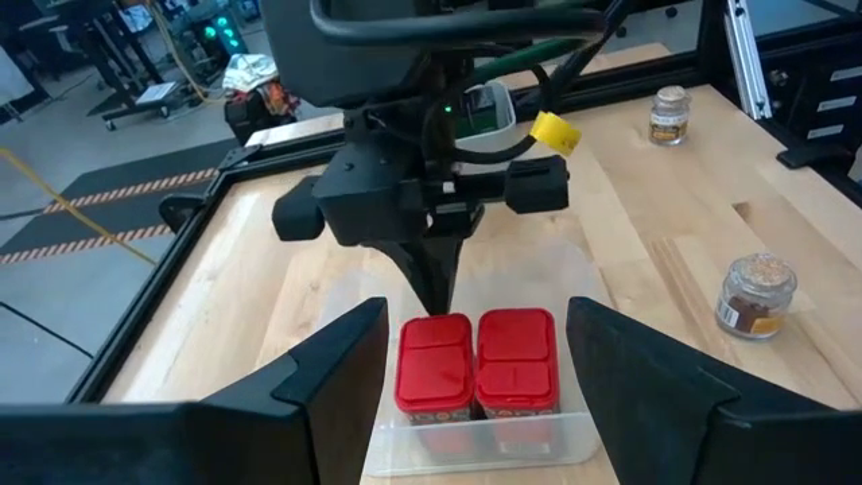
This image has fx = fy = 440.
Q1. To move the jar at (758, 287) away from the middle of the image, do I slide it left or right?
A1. right

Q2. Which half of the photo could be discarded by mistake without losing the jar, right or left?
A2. left

